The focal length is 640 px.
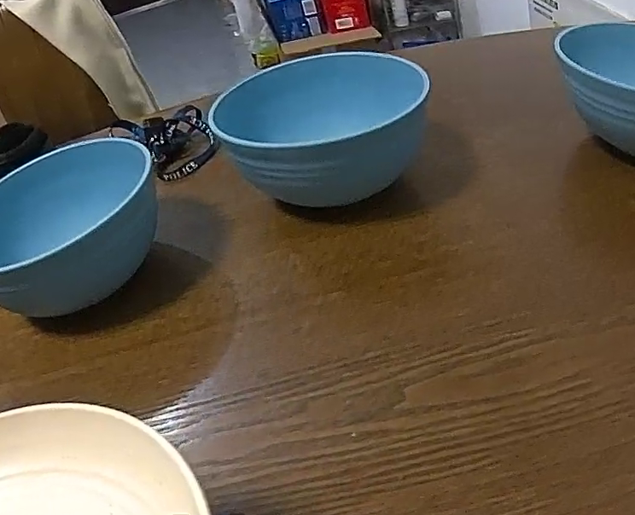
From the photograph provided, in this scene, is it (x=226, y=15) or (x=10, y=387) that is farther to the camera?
(x=226, y=15)

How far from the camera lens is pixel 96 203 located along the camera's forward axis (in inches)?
17.45

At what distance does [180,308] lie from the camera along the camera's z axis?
1.259 feet

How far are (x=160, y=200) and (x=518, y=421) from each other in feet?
1.074

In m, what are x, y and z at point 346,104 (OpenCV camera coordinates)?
(0.025, -0.117, 0.476)

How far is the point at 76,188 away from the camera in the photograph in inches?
17.47

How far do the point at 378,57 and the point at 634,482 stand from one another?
0.335 m

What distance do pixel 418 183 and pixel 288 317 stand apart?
150 millimetres

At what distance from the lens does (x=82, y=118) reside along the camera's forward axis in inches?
29.61

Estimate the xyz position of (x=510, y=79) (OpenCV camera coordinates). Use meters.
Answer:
(0.181, -0.169, 0.557)

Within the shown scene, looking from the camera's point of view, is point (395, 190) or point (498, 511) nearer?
point (498, 511)

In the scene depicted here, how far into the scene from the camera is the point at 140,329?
1.231ft

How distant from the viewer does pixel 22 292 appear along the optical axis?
34.6 centimetres

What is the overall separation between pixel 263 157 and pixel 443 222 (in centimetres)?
12.1

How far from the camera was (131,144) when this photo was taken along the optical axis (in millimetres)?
417

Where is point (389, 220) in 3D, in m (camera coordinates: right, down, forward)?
(0.047, -0.025, 0.416)

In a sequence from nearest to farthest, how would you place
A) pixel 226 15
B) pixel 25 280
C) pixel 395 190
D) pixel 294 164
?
1. pixel 25 280
2. pixel 294 164
3. pixel 395 190
4. pixel 226 15

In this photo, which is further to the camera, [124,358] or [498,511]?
[124,358]

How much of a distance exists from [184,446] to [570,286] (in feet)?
0.749

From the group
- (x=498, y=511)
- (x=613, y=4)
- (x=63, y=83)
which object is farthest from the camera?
(x=613, y=4)

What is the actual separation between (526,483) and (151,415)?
19.2 centimetres

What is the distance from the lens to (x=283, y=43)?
75.29 inches

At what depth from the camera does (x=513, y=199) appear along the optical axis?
0.413 metres
